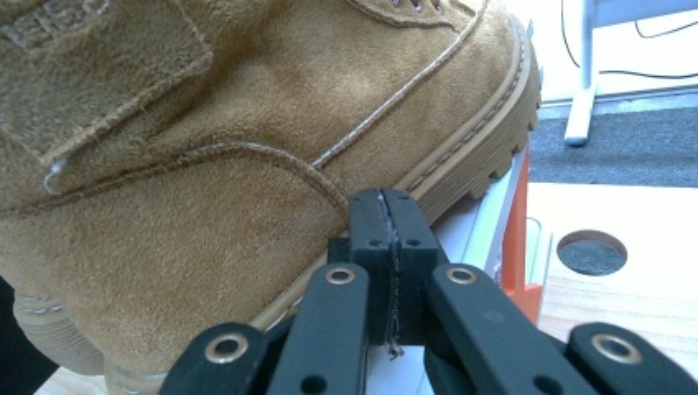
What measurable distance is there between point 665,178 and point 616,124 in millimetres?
313

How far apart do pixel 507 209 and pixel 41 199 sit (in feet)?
0.552

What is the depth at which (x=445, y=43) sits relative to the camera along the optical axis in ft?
0.502

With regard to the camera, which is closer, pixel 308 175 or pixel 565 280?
pixel 308 175

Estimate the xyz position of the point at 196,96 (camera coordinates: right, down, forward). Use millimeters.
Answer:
(-47, -31, 111)

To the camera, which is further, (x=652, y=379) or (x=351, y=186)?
(x=351, y=186)

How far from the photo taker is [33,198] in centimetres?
9.8

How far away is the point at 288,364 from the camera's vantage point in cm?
5.0

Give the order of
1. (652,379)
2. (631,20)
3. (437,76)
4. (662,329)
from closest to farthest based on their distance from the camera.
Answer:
1. (652,379)
2. (437,76)
3. (662,329)
4. (631,20)

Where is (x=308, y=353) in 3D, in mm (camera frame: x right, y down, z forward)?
(-6, 23, 52)

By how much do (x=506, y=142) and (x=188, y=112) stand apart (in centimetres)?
13.3

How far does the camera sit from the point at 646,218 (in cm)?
30.8

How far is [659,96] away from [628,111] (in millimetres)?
116

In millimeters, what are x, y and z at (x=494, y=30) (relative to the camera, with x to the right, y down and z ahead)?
(68, -77, 165)

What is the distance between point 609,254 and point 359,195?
11.22 inches

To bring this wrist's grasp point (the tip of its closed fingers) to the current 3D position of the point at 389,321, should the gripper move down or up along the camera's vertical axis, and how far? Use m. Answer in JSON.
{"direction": "down", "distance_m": 0.023}

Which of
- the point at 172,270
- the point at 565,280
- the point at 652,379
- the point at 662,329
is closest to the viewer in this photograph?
the point at 652,379

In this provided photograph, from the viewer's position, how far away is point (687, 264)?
269mm

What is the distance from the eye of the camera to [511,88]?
0.165 meters

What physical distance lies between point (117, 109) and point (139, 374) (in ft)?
0.283

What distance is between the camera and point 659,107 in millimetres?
1250

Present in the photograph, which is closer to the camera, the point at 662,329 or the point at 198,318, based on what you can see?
the point at 198,318

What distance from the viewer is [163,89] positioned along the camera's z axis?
10.4 cm

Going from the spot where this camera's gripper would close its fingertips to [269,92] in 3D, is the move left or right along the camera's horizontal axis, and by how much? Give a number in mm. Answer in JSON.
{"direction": "left", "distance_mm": 36}

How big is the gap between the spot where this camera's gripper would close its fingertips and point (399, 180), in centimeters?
3.5

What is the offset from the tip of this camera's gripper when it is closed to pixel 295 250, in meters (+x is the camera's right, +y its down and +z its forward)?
(-0.028, 0.013, 0.017)

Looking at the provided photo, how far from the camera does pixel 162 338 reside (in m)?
0.114
